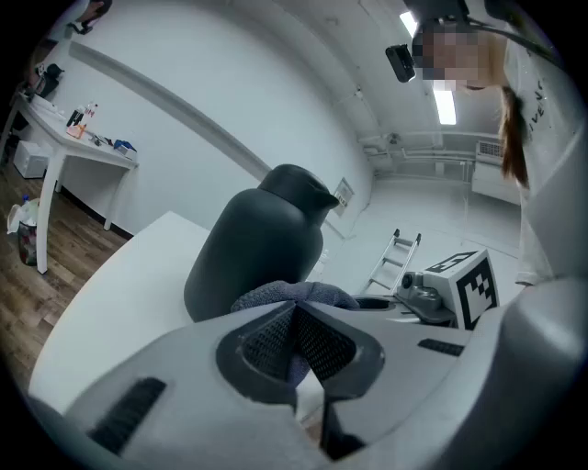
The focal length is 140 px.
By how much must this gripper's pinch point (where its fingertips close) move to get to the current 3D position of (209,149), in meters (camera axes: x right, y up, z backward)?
(-0.890, 0.933, -1.063)

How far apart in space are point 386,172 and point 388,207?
798 mm

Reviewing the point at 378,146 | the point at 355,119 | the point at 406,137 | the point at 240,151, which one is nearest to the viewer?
the point at 240,151

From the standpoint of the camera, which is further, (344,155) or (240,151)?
(344,155)

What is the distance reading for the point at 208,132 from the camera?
1107 mm

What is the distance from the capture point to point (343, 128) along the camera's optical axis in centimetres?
184.0

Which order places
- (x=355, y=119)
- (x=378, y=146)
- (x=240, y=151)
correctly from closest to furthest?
1. (x=240, y=151)
2. (x=355, y=119)
3. (x=378, y=146)

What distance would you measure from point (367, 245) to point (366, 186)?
1204mm

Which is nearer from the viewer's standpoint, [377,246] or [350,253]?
[377,246]

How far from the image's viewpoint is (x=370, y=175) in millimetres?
2531

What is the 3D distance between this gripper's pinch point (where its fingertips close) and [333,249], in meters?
2.491

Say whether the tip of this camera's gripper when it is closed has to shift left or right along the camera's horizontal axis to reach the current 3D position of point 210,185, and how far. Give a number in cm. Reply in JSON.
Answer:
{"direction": "left", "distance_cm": 89.4}

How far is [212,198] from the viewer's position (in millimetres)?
1352

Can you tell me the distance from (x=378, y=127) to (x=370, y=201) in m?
1.407

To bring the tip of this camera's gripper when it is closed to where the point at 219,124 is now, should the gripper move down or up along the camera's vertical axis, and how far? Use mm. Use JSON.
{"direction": "up", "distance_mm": 1139}

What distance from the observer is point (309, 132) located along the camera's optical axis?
1.587m

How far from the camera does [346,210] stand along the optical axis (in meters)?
2.393

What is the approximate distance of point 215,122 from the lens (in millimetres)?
1034

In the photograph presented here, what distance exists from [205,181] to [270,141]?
0.836 meters

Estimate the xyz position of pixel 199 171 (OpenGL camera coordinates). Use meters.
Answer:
(-0.973, 0.648, -1.198)

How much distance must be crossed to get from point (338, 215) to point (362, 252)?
2.534ft

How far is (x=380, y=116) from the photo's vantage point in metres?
1.468

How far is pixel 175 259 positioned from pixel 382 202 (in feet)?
9.833

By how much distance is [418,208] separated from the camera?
1855mm

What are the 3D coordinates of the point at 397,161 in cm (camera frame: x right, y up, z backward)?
(187.8, 132.7, -200.9)

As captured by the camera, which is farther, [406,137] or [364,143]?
[364,143]

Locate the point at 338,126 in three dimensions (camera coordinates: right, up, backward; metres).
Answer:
(0.690, 1.678, -1.783)
